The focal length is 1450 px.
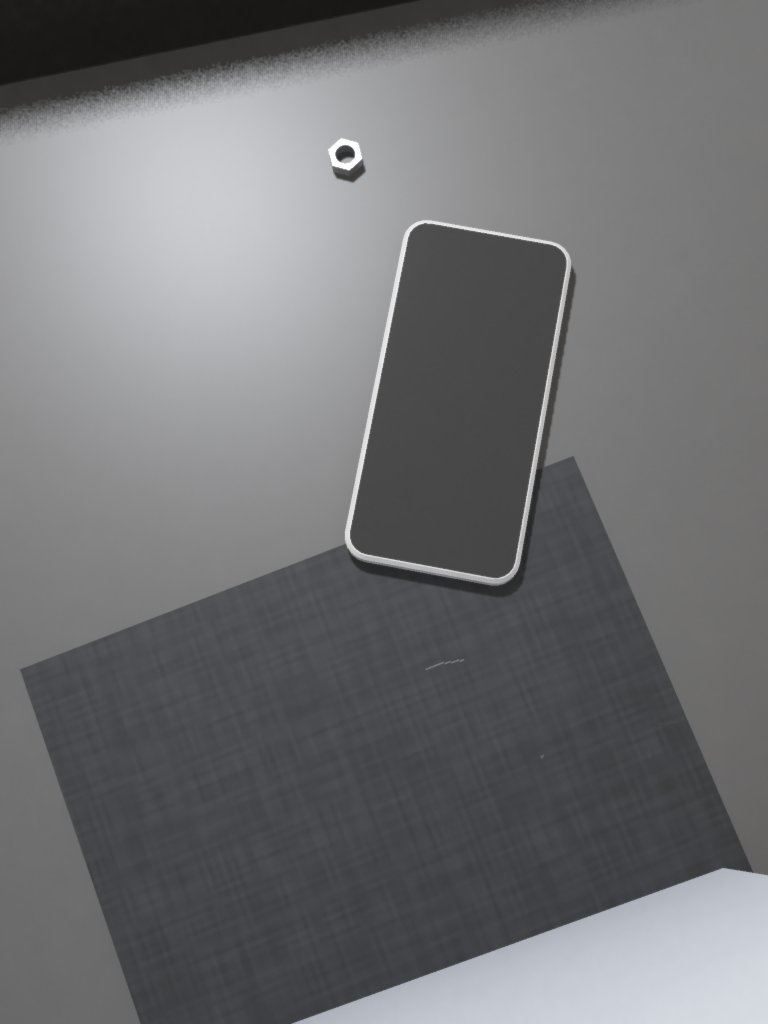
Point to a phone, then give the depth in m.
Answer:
[459,403], 0.593 m

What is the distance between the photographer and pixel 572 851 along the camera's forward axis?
0.565 m

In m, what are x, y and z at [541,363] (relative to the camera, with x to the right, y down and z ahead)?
(0.065, -0.061, 0.596)

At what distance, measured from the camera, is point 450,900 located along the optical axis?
0.561m

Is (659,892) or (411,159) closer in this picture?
(659,892)

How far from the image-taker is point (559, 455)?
59.8 centimetres

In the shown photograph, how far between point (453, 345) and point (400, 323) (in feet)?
0.078

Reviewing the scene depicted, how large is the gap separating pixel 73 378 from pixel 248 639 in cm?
13.3

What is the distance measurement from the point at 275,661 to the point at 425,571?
0.230ft

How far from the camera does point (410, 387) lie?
0.595 m

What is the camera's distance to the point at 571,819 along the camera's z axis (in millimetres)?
567

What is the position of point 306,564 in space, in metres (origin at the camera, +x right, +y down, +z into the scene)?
(-0.031, 0.021, 0.588)

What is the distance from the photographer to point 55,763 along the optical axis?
0.572 meters

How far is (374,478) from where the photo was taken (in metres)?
0.587

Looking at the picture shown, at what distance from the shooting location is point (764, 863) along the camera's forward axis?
1.852 feet

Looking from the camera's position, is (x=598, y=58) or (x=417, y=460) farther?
(x=598, y=58)

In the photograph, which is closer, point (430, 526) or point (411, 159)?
point (430, 526)

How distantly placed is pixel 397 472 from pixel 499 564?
0.056m
